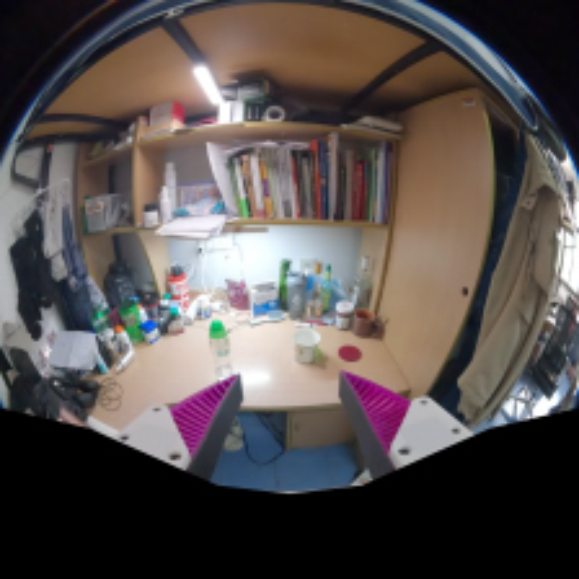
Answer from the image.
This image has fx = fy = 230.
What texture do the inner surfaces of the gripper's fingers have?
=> Parallel ridges
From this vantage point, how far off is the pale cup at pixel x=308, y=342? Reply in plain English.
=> Close to 82.2 centimetres.
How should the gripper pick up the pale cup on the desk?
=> Grip it gently around its sides and keep it upright in case there is something inside.
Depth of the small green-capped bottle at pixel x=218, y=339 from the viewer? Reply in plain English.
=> Approximately 60.2 centimetres.
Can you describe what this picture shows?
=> A two-fingered gripper faces a wooden desk holding a cup and many bottles, with a shelf of books above it, a tall wooden wardrobe to the right and clothes hanging on both sides.
